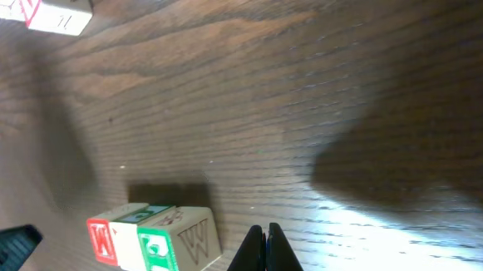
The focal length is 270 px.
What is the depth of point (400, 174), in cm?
9.4
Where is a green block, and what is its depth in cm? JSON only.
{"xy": [155, 238], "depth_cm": 13.5}
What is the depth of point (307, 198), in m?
0.116
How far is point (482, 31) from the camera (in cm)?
7.5
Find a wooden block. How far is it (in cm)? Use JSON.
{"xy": [123, 225], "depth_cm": 15.1}
